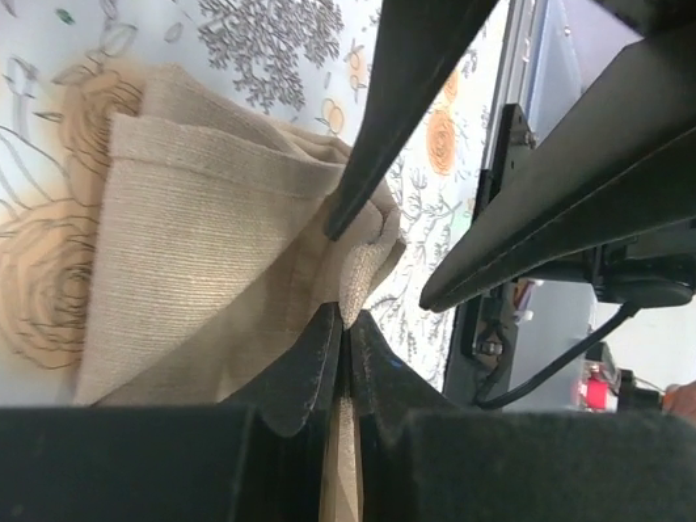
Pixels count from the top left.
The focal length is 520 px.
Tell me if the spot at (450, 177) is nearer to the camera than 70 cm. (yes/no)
yes
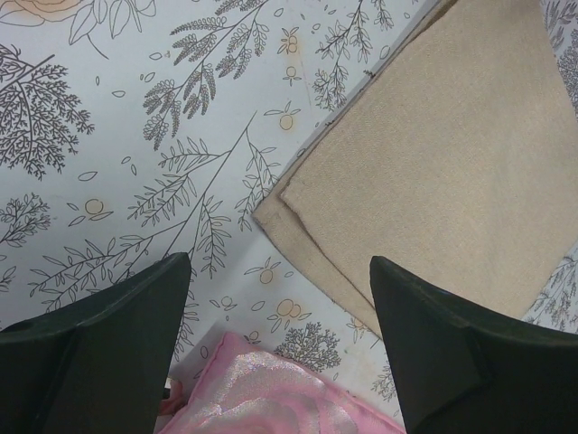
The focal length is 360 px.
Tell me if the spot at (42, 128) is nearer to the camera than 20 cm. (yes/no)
yes
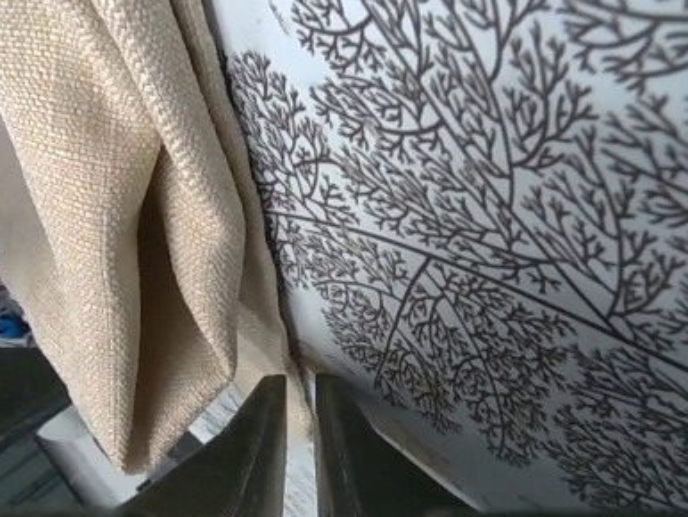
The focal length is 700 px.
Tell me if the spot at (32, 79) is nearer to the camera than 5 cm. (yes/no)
no
